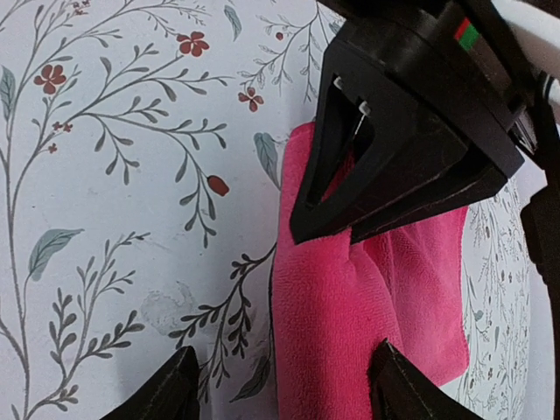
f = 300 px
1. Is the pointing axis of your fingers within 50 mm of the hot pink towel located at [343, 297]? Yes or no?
Yes
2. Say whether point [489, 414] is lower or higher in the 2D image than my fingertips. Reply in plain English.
Point [489, 414] is lower in the 2D image.
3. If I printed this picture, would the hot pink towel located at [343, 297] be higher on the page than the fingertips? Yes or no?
Yes.
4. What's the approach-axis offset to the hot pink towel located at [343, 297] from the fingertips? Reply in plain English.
Measured along the approach axis, the fingertips are short of the hot pink towel located at [343, 297] by 14 mm.
